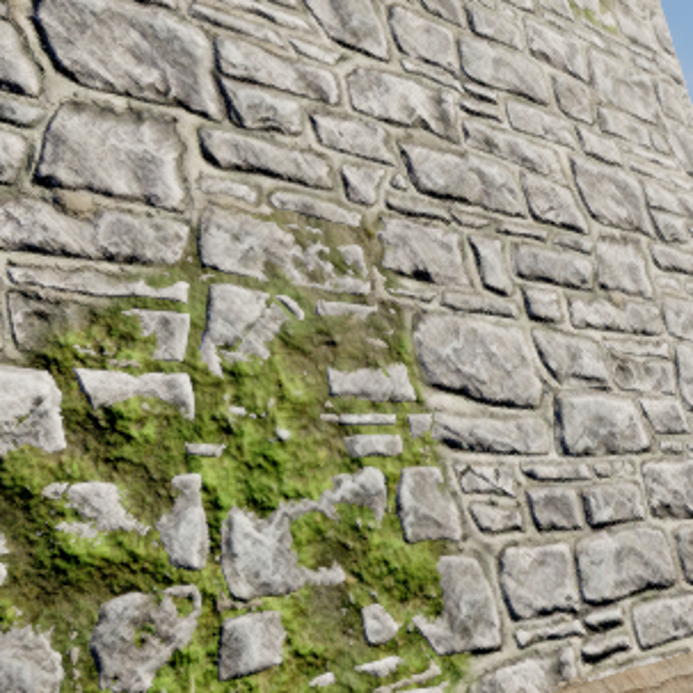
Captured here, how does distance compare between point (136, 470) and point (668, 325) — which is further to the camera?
point (668, 325)

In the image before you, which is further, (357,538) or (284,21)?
(284,21)

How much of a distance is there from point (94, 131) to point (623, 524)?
4.72 metres

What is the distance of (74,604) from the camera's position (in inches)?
150

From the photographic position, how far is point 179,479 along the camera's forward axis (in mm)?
4322

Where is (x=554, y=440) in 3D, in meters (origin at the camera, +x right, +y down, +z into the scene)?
(1.72, 0.77, 5.78)

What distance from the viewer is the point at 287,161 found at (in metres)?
5.74

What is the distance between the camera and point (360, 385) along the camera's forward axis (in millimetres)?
5157

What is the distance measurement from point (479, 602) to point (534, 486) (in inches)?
43.8

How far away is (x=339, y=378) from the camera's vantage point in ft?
16.8

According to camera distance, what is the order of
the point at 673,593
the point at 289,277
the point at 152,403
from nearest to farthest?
the point at 152,403 < the point at 289,277 < the point at 673,593

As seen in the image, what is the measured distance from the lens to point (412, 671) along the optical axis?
4.37 metres

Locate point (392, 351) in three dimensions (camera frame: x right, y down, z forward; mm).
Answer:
(361, 55, 5415)

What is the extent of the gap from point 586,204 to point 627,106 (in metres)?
1.99

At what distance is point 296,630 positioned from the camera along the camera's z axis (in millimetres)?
4192

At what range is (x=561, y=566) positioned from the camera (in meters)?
5.25

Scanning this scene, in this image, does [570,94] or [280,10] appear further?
[570,94]

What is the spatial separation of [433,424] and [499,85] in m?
3.85

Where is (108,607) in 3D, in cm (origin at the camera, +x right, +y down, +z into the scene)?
(-119, 135, 386)

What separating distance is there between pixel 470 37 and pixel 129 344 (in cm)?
484

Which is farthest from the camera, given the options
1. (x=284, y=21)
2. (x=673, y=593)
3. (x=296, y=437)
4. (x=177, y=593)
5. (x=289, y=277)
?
(x=284, y=21)

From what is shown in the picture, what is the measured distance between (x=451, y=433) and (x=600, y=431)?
1.61 m

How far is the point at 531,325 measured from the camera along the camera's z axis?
20.4 ft
